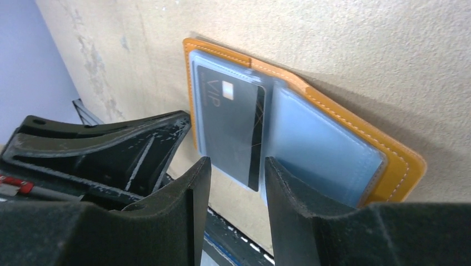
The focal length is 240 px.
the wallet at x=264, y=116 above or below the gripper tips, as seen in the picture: above
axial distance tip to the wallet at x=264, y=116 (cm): 1.1
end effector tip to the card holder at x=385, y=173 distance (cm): 8.0
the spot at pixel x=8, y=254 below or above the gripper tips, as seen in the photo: below
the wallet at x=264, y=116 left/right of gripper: right
